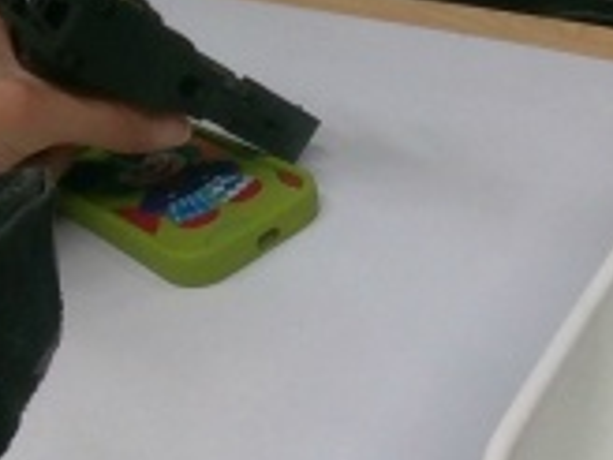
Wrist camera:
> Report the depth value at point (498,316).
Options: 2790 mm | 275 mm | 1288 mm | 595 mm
275 mm
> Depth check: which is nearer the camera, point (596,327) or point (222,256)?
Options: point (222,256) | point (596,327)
point (596,327)
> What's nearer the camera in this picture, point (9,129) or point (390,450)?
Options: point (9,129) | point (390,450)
point (390,450)
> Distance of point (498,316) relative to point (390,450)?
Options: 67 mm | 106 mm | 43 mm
67 mm
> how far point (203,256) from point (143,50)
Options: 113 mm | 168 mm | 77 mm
77 mm
